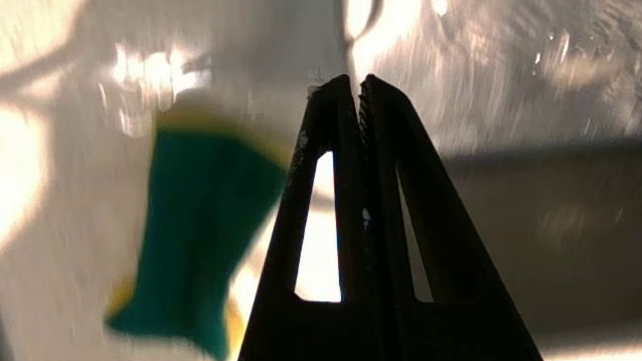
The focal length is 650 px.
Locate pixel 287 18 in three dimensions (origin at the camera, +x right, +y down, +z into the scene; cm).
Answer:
(-1.3, -6.2, 24.5)

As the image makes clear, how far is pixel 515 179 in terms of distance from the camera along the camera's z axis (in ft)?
1.57

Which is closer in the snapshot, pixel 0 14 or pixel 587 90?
pixel 0 14

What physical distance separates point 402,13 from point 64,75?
0.26 metres

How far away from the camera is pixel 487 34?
1.473 ft

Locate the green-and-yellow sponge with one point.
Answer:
(195,242)

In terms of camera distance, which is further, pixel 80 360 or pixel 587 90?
pixel 587 90

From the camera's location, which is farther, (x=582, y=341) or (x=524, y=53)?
(x=524, y=53)

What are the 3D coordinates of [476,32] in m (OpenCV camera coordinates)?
(0.107, -0.103, 0.448)

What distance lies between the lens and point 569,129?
475mm

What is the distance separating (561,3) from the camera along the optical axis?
1.471ft

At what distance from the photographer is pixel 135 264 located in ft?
0.85

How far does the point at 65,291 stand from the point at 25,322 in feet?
0.07

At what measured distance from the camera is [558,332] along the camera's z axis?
302 millimetres

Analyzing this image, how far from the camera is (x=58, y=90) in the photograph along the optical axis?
23.8 cm

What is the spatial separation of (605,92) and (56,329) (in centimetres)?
39.5

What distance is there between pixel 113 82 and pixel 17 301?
10.1cm

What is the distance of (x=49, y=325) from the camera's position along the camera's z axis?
0.871 feet
